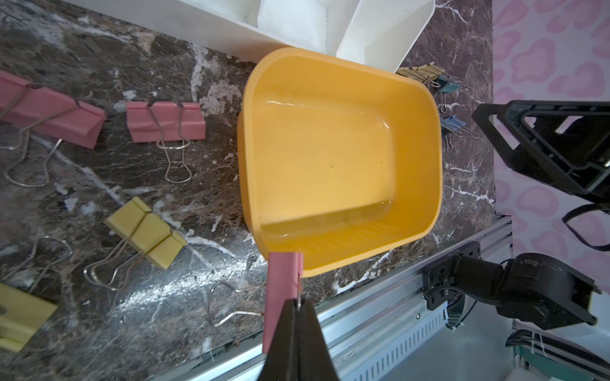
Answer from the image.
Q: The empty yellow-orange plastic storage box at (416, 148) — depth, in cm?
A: about 27.4 centimetres
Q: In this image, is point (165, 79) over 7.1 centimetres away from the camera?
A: yes
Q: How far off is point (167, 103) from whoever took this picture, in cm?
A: about 16.9 centimetres
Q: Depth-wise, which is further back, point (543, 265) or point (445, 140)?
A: point (445, 140)
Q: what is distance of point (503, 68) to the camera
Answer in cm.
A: about 54.4 centimetres
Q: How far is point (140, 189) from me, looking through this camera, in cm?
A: about 16.6 centimetres
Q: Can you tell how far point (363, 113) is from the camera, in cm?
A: about 27.9 centimetres
